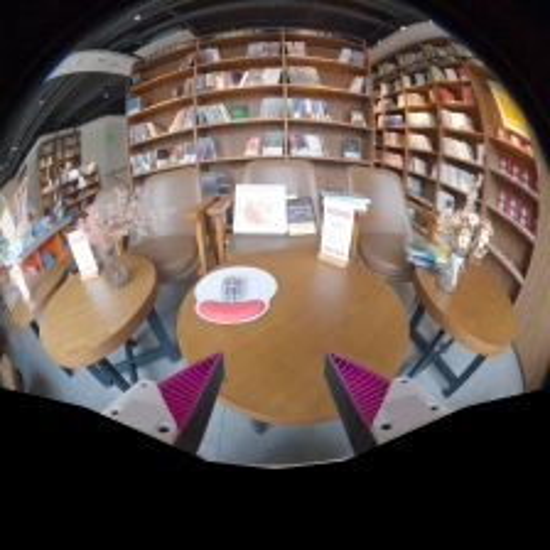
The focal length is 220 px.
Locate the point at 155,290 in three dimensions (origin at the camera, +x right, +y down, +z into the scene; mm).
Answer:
(-393, 56, 631)

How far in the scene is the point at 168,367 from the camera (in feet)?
2.927

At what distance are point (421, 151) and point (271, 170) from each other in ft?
7.856

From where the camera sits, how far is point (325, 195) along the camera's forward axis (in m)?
1.041

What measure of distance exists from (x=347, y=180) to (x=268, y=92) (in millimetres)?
1427

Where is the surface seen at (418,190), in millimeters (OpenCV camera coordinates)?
(2134, -1246, 2484)

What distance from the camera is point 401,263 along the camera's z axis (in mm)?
923

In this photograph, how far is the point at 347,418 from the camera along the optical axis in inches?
3.53

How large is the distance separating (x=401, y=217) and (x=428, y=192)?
1.931 m

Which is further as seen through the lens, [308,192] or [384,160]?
[384,160]

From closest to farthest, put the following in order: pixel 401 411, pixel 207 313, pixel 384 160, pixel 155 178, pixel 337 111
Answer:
pixel 401 411, pixel 207 313, pixel 155 178, pixel 337 111, pixel 384 160

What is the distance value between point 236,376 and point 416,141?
3.360 m

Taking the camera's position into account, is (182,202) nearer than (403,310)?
No

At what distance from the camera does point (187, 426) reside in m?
0.071

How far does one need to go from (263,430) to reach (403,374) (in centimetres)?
70.7

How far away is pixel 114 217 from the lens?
1.600 feet

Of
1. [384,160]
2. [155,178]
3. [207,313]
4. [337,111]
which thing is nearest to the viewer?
[207,313]

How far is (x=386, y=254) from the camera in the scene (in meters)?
1.009

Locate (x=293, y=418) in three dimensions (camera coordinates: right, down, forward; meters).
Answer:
(0.031, 0.250, 0.309)

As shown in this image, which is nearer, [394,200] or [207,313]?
[207,313]

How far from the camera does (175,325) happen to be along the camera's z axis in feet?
3.864

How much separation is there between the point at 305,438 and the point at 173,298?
1219mm

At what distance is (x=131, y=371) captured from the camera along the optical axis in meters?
0.743
